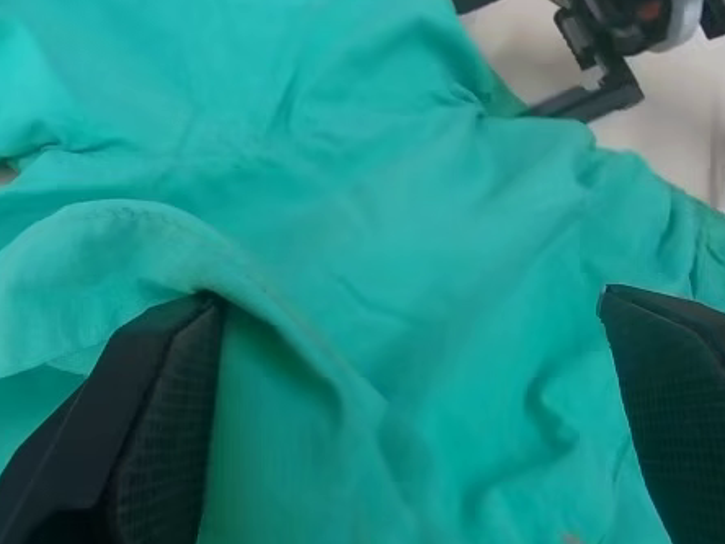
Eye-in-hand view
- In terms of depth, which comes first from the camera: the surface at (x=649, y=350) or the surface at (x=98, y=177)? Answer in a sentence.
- The surface at (x=649, y=350) is in front.
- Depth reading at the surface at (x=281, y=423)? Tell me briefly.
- Approximately 9.6 centimetres.
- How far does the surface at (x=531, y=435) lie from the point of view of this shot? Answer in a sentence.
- That's 19.3 centimetres.
